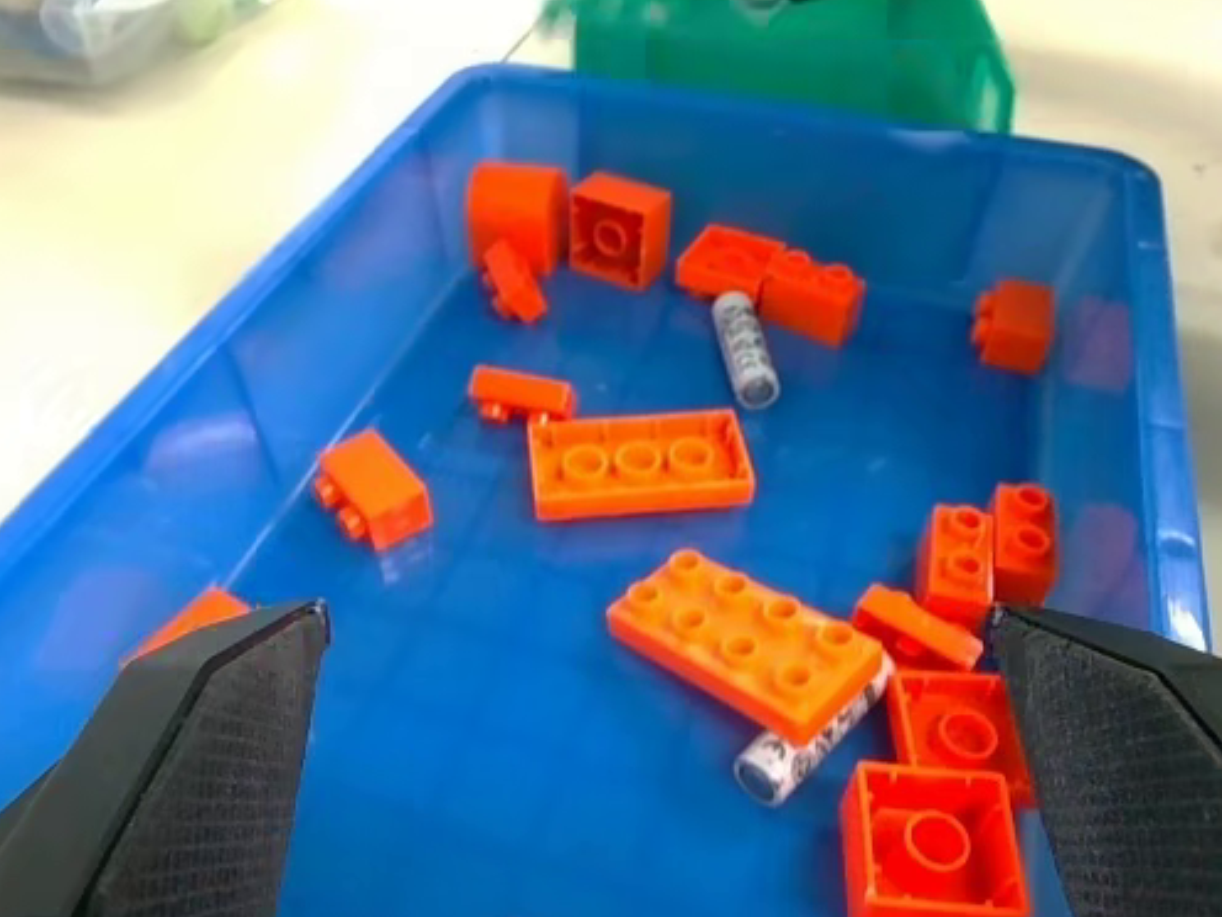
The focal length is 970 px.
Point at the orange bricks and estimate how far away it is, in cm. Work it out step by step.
Pixel: (644, 462)
Edge pixels: (532, 472), (749, 456)
Size in pixels = sqrt((749 - 532)^2 + (472 - 456)^2) = 218 px
Real size ≈ 5.7 cm
Distance = focal length * real size / size in pixels = 970 * 5.7 / 218 = 25.4 cm
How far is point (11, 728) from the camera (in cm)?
18.7
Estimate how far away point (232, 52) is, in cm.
47.4
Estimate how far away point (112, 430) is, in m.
0.202
